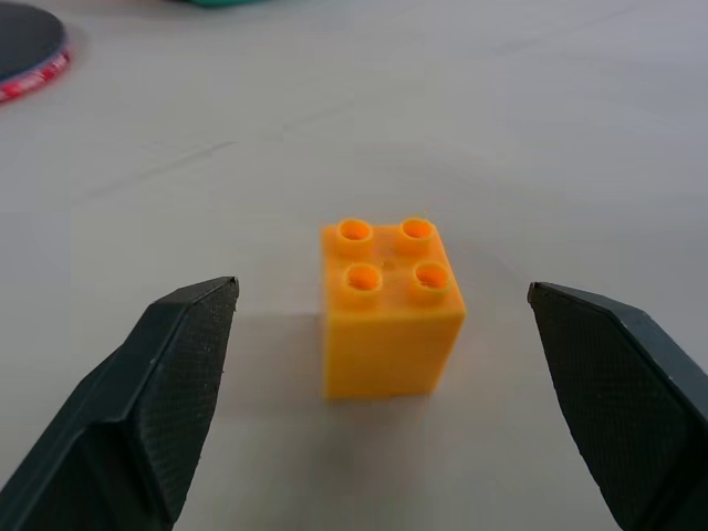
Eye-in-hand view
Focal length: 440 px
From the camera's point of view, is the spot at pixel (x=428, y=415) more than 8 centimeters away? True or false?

true

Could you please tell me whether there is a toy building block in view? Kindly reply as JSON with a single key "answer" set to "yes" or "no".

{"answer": "yes"}

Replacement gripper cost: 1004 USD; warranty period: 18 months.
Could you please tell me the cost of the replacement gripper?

The replacement gripper costs 1004 USD.

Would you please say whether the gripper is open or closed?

It is open

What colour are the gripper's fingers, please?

Black

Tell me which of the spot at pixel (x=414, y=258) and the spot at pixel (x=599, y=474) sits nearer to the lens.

The spot at pixel (x=599, y=474) sits closer.

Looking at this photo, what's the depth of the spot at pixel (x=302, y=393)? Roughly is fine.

About 12 centimeters.

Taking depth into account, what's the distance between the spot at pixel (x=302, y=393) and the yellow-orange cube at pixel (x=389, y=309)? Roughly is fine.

I get 4 centimeters.

